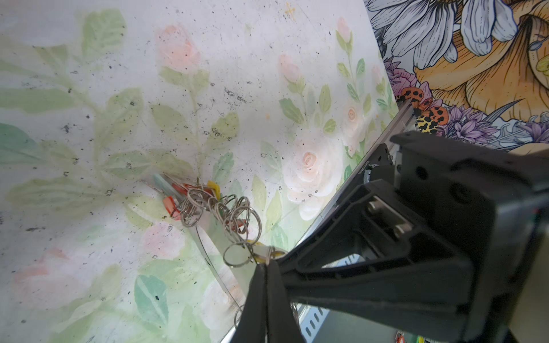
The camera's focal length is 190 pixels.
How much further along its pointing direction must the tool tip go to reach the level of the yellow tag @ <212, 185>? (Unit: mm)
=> 129mm
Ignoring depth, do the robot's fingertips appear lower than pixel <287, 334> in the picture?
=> No
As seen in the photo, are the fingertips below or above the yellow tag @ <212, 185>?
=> Below
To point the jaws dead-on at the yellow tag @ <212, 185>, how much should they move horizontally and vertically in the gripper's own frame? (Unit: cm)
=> Left 6.1cm, down 3.1cm
